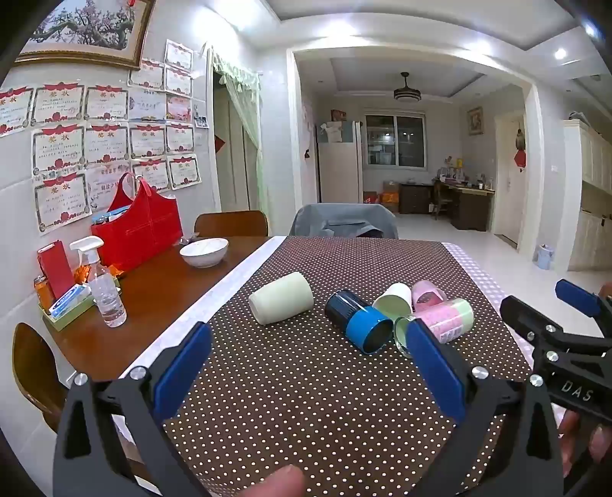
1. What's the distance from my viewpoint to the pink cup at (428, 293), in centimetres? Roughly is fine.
38
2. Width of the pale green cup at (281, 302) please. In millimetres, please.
73
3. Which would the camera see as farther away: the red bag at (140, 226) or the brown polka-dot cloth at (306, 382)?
red bag
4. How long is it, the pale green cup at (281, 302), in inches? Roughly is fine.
4
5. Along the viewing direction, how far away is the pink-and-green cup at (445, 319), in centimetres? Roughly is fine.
30
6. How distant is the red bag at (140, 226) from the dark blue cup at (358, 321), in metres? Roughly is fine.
0.86
